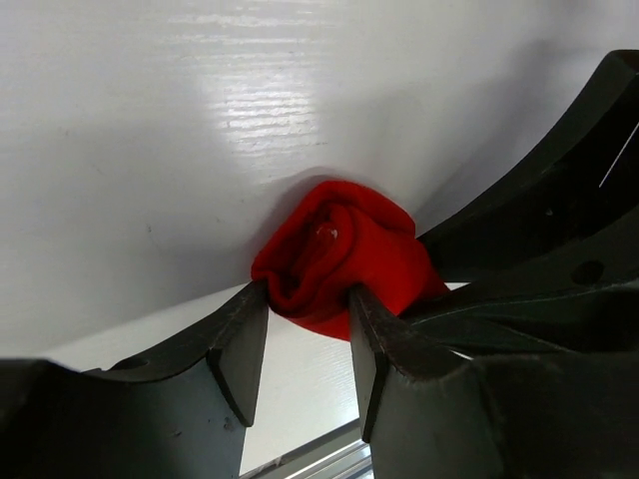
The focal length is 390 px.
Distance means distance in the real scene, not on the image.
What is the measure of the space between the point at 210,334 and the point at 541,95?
0.187 meters

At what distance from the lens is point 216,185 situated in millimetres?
125

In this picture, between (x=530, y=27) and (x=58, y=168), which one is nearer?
(x=58, y=168)

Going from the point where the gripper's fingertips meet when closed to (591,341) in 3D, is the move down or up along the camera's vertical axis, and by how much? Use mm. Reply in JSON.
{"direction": "down", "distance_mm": 19}

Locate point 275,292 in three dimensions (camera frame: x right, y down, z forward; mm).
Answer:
(-17, 18, 144)

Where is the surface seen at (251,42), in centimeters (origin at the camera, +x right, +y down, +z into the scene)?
(-2.0, -5.6, 10.7)

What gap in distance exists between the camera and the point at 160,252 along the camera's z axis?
0.128 m

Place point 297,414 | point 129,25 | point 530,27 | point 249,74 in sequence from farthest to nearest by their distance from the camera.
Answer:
1. point 297,414
2. point 530,27
3. point 249,74
4. point 129,25

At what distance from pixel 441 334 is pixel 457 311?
1.6 centimetres

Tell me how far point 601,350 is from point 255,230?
131 millimetres

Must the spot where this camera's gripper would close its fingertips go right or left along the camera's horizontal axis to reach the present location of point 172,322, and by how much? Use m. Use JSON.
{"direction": "left", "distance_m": 0.051}

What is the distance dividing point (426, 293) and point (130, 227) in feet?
0.372

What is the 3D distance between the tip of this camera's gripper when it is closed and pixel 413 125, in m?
0.077

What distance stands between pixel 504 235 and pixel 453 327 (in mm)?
48

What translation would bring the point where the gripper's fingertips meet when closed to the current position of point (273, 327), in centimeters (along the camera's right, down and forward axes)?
(-1.7, 2.2, 3.0)

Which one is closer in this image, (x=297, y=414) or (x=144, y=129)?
(x=144, y=129)

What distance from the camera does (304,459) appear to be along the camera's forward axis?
0.286 meters

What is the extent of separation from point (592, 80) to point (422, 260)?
0.092 metres

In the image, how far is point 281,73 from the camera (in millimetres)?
116

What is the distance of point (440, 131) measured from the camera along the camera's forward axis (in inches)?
6.46

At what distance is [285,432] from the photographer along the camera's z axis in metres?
0.240

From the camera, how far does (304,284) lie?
5.51 inches

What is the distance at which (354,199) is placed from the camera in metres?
0.146

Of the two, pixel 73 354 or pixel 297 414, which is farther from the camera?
pixel 297 414

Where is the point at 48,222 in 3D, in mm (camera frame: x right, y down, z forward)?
(-75, -6, 106)

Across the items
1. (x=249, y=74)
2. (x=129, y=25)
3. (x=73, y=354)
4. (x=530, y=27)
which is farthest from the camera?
(x=530, y=27)

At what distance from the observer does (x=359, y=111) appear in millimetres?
138
